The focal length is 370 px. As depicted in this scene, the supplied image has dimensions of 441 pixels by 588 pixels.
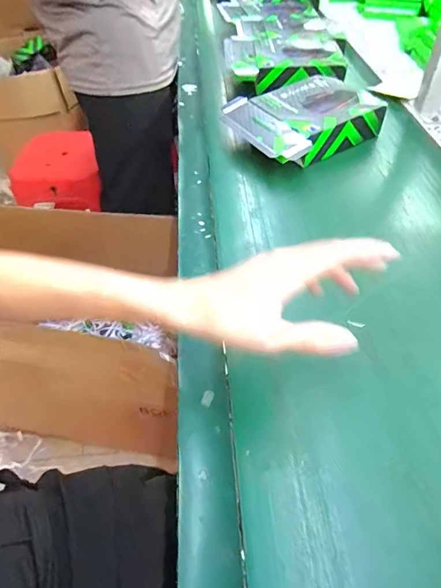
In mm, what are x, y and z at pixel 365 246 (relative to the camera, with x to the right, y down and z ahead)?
(107, -35, 273)

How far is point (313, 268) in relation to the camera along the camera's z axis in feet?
0.921

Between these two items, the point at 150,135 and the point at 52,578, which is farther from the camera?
the point at 150,135

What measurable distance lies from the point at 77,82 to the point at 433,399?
90.8 cm

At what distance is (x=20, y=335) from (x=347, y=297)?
21.76 inches

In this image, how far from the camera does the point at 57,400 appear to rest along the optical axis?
104.3cm

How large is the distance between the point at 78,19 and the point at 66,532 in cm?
87.8

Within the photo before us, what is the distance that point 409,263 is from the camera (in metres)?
0.463

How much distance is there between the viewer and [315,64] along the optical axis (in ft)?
2.468

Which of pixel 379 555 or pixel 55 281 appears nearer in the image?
pixel 379 555

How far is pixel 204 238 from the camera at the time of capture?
0.516m

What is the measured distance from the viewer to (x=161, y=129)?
863 mm

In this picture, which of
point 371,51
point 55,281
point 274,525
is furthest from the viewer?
point 371,51

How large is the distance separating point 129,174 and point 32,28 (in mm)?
1962

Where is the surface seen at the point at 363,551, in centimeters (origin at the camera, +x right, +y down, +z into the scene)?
(11.0, 19.8, 28.4)

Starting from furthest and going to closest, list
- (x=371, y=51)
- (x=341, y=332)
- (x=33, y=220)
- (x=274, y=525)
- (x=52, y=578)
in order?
(x=371, y=51) → (x=33, y=220) → (x=52, y=578) → (x=274, y=525) → (x=341, y=332)

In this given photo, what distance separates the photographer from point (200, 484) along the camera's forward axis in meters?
0.320

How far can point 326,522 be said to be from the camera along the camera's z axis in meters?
0.300

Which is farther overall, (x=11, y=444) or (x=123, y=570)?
(x=11, y=444)

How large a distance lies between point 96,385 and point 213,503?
0.465 metres

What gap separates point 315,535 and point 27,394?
3.112 feet

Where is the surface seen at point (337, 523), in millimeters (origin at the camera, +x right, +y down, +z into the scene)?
(95, 185, 298)

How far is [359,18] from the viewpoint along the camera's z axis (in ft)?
3.494
